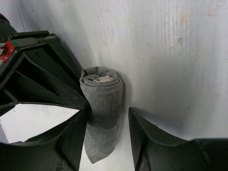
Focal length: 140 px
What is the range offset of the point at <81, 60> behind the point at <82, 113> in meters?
0.040
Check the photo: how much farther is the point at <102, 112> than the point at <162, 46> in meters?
0.022
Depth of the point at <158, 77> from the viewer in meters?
0.123
